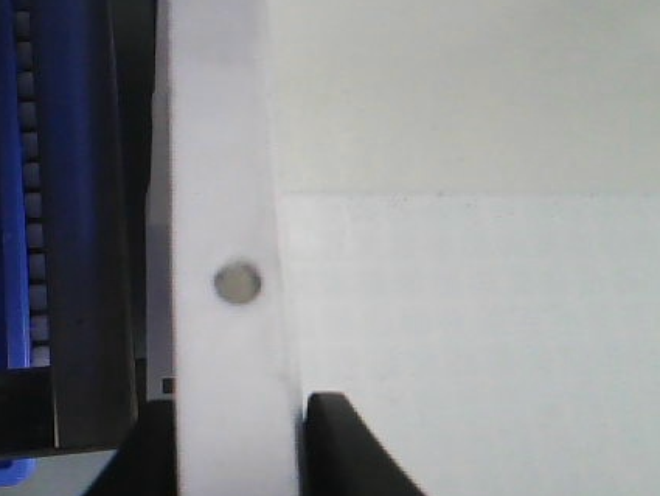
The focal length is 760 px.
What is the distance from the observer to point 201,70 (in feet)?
0.35

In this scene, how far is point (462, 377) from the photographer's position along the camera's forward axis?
33.8 centimetres

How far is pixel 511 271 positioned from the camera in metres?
0.36

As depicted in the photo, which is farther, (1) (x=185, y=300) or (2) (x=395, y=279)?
(2) (x=395, y=279)

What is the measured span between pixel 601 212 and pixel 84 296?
24.6 cm

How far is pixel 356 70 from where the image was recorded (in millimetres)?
251

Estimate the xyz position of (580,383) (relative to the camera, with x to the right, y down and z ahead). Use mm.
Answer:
(107, 59, 347)

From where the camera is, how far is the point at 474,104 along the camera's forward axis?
0.953 ft

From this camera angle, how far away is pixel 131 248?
369 mm

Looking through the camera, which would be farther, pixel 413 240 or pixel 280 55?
pixel 413 240

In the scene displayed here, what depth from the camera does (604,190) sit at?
14.70 inches

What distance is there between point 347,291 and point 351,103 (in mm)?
97

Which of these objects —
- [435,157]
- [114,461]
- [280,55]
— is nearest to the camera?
[114,461]

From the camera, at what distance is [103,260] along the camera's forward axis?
1.156 feet

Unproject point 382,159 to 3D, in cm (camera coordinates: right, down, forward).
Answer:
(2.1, -3.6, 31.5)

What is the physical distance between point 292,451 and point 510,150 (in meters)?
0.25

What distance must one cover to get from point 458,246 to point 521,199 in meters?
0.04

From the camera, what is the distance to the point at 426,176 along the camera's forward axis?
13.24 inches

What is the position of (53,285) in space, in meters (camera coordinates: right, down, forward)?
(-0.129, 0.017, 0.349)

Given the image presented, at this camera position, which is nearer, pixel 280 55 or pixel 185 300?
pixel 185 300

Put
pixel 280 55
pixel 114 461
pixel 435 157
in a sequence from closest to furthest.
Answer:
pixel 114 461 < pixel 280 55 < pixel 435 157

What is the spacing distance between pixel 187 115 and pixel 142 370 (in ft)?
0.88

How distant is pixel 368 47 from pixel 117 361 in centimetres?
19.7
